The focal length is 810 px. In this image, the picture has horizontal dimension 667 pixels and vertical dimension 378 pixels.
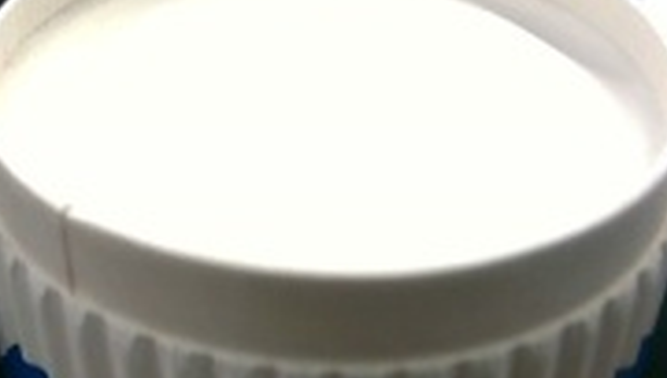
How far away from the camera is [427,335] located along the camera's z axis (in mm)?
56

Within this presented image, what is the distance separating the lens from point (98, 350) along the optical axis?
0.057 m

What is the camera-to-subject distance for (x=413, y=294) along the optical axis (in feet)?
0.177

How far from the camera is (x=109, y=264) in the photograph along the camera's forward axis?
54mm

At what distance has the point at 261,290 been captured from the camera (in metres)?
0.053

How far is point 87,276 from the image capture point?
0.055 m

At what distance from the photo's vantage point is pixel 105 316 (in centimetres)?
5.6

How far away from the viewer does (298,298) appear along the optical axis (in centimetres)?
5.3

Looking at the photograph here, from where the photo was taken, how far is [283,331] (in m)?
0.054
